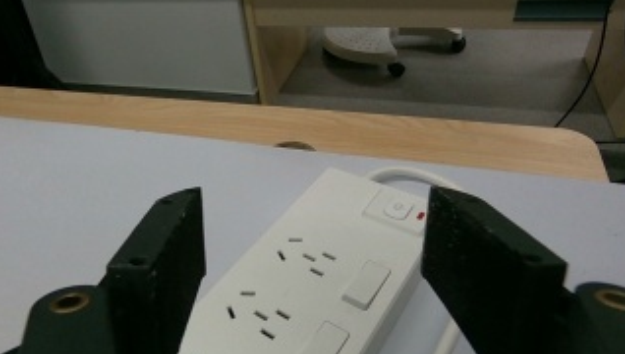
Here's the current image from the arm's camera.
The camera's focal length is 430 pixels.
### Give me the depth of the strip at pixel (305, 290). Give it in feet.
About 0.7 ft.

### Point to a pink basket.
Not in this picture.

